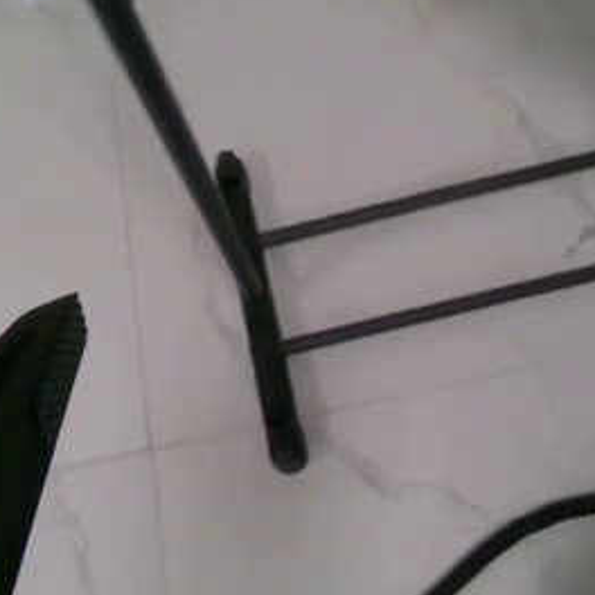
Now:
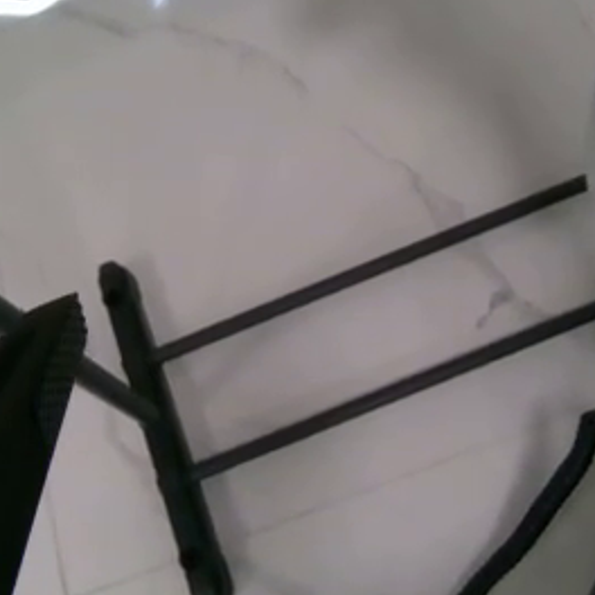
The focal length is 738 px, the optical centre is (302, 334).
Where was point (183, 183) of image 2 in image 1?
[302, 94]
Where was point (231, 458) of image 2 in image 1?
[318, 340]
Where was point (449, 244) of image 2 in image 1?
[549, 177]
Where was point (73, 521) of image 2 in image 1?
[163, 379]
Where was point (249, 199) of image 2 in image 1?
[362, 115]
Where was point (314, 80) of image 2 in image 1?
[436, 17]
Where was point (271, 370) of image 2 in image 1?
[366, 269]
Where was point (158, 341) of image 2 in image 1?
[262, 227]
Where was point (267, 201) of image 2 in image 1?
[379, 119]
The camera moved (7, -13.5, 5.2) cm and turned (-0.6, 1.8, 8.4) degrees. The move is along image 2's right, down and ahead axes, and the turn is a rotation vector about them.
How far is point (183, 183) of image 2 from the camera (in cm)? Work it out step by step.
Same point in image 1: (302, 94)
Lens distortion: small
Corrected for the turn = (302, 94) rotated by (0.6, -1.8, -8.4) degrees = (243, 89)
Parallax in y = 89 − 183 = -94 px
Pixels from centre = 89 − 334 = -245 px
Depth = (focal length × move down − pixels from centre × move ahead) ÷ parallax = (738 × (-13.5) − (-245) × 5.2) ÷ (-94) = (-9963 − (-1274)) ÷ (-94) = -8689 ÷ (-94) = 92.4 cm
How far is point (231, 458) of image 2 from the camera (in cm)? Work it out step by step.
Same point in image 1: (318, 340)
Lens distortion: small
Corrected for the turn = (318, 340) rotated by (0.6, -1.8, -8.4) degrees = (295, 332)
Parallax in y = 332 − 458 = -126 px
Pixels from centre = 332 − 334 = -2 px
Depth = (focal length × move down − pixels from centre × move ahead) ÷ parallax = (738 × (-13.5) − (-2) × 5.2) ÷ (-126) = (-9963 − (-10.4)) ÷ (-126) = -9952.6 ÷ (-126) = 79.0 cm
